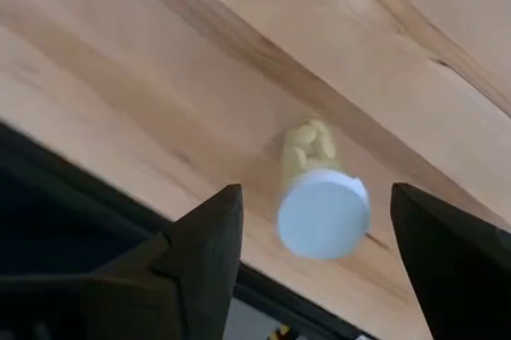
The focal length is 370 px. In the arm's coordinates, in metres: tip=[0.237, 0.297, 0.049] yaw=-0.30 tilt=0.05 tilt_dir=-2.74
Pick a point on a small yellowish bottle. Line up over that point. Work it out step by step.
Small yellowish bottle: at (317, 194)
Spot straight below the gripper: (323, 198)
Error right in the image: about -0.002 m
Error up in the image: about 0.007 m
Image right, in the arm's axes = (cos(yaw), sin(yaw)) = (cos(-0.30), sin(-0.30)) = (0.955, -0.296)
Image up, in the arm's axes = (-sin(yaw), cos(yaw)) = (0.296, 0.955)
Move = error right * image right + error up * image up = -0.002 * (0.955, -0.296) + 0.007 * (0.296, 0.955) = (0.000, 0.007) m
New position = tip + move = (0.237, 0.297) + (0.000, 0.007) = (0.237, 0.304) m
Length of the move = sqrt(0.000^2 + 0.007^2) = 0.007 m
Lined up before moving (within 0.02 m)? 0.007 < 0.02, so yes
